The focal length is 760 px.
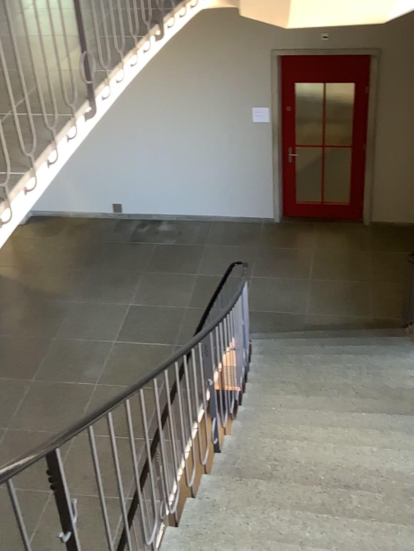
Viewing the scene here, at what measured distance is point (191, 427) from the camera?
12.6 feet

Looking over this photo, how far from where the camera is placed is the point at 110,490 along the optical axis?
2.71 metres

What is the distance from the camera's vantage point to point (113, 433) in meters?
2.76

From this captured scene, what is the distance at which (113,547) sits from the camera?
9.13 ft

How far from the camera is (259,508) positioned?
3.71 m

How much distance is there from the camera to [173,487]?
145 inches

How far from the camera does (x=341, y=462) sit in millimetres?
4317
